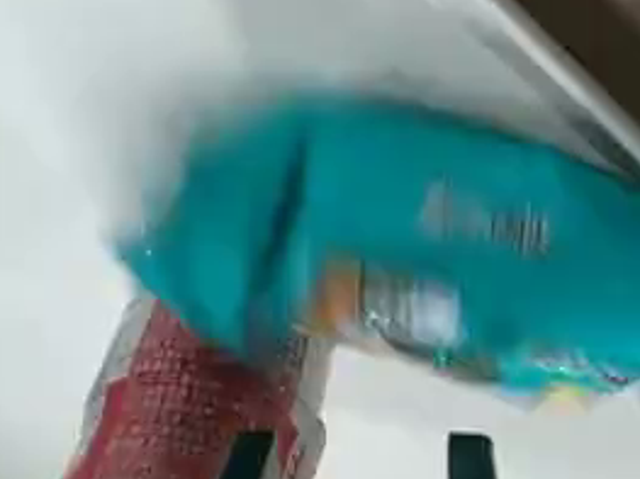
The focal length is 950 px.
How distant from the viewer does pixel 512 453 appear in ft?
0.87

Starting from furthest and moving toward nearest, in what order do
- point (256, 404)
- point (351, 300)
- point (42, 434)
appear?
point (42, 434) > point (256, 404) > point (351, 300)

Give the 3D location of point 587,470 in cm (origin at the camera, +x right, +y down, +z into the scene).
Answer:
(7.5, 6.5, 26.5)

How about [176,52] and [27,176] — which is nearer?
[176,52]

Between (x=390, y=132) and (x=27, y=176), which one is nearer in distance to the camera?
(x=390, y=132)

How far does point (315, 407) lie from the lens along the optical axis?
0.21 metres

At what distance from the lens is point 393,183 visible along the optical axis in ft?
0.58

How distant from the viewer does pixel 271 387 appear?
0.655 ft

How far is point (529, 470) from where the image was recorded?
0.27 meters

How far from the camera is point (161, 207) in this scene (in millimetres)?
219

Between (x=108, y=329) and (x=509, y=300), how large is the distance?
0.407 feet

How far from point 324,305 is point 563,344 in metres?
0.04

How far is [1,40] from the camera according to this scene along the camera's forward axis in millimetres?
192

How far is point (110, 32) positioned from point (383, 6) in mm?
55

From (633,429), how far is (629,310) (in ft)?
0.32

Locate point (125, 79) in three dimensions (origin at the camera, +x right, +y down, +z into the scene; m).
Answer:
(-0.039, -0.033, 0.194)

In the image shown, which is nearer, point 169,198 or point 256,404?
point 256,404

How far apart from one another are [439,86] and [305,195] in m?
0.03

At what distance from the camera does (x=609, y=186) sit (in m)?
0.17

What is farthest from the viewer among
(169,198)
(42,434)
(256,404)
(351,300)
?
(42,434)

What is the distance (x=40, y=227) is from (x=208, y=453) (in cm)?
7.6

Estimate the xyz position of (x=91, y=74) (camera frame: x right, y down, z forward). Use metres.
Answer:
(-0.046, -0.034, 0.194)

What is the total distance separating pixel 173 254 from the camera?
197 mm
